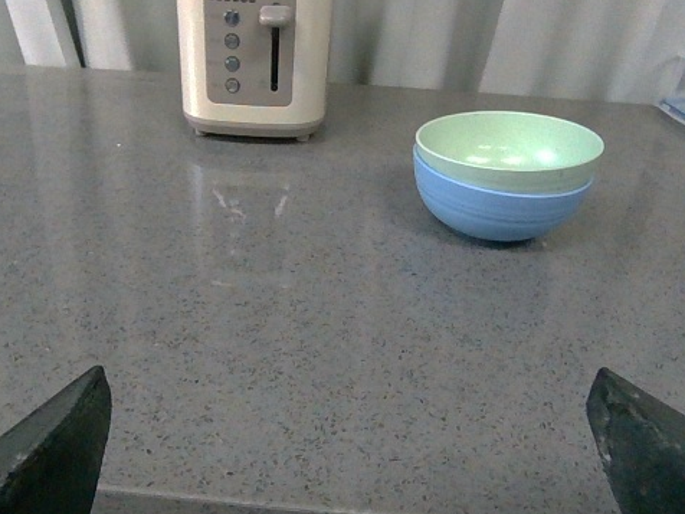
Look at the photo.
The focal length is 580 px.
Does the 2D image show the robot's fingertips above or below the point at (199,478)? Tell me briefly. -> In the 2D image, the robot's fingertips are above the point at (199,478).
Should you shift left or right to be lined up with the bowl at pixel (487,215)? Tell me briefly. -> Looks like right.
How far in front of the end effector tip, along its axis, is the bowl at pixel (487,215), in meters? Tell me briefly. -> Still 0.291m.
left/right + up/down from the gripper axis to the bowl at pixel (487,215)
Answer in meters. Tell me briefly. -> Go 0.130m to the right and 0.101m down.
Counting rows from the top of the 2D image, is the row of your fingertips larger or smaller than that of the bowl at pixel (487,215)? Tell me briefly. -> The row number is larger for the fingertips.
